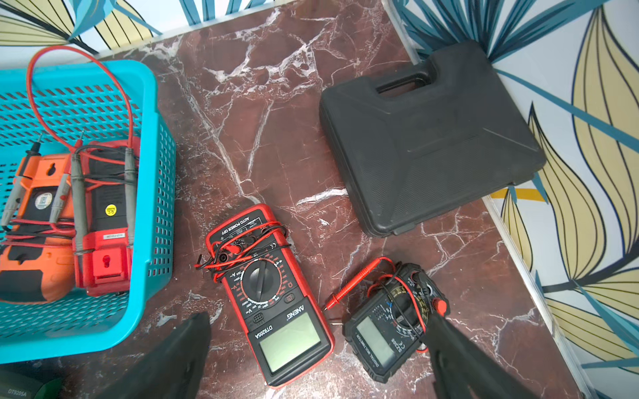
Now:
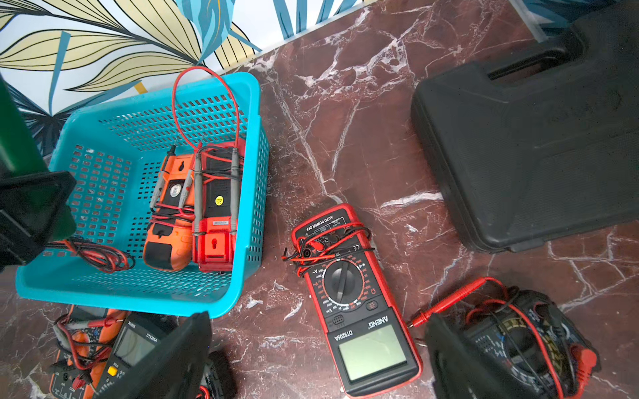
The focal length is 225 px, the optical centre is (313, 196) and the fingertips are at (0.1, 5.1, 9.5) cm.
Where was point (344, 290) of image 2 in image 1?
[263, 288]
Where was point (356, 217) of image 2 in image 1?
[272, 217]
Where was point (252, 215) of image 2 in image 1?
[153, 224]
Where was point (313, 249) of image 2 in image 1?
[229, 253]
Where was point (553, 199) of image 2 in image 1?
[419, 192]
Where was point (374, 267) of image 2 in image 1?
[290, 262]
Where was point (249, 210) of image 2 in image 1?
[148, 219]
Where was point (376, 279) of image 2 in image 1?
[292, 273]
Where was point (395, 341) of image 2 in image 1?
[310, 326]
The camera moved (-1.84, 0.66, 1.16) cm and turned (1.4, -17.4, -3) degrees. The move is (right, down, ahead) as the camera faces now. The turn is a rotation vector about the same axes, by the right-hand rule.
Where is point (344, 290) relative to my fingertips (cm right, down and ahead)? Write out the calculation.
Same point in image 1: (263, 288)
Lens distortion: small
With the camera's turn undone = (263, 288) rotated by (-1.4, 17.4, 3) degrees = (327, 291)
Disparity in x = 327 - 344 = -17 px
Pixels from centre = 327 - 313 = 14 px
Depth = (focal length · move right - pixels from centre · move ahead) / disparity = (225 · (-1.84) - 14 · 1.16) / (-17) = (-414 - 16.24) / (-17) = -430.24 / (-17) = 25.3 cm
Right of the camera ≈ 3.5 cm
Down from the camera ≈ 9.9 cm
From the fingertips = (right, down, depth) - fingertips = (3.5, 9.9, 25.3) - (0.1, 5.1, 9.5) = (3.4, 4.8, 15.8) cm
Between the fingers? no
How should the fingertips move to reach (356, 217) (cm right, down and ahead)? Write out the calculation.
Same point in image 1: (272, 217)
Lens distortion: small
With the camera's turn undone = (272, 217) rotated by (-1.4, 17.4, 3) degrees = (340, 222)
Disparity in x = 340 - 356 = -16 px
Pixels from centre = 340 - 313 = 27 px
Depth = (focal length · move right - pixels from centre · move ahead) / disparity = (225 · (-1.84) - 27 · 1.16) / (-16) = (-414 - 31.32) / (-16) = -445.32 / (-16) = 27.8 cm
Right of the camera ≈ 5.2 cm
Down from the camera ≈ 2.4 cm
From the fingertips = (right, down, depth) - fingertips = (5.2, 2.4, 27.8) - (0.1, 5.1, 9.5) = (5.1, -2.7, 18.3) cm
Between the fingers? no
